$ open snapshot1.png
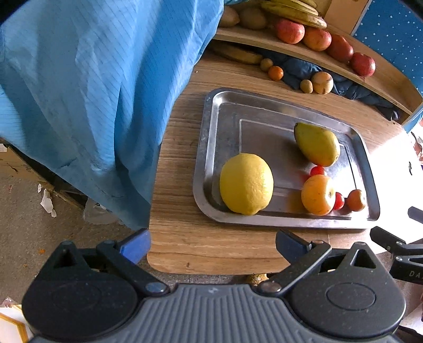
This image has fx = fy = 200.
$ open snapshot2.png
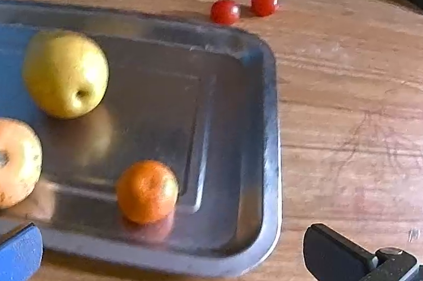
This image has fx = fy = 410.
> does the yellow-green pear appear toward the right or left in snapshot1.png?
right
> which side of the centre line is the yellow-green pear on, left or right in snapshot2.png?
left
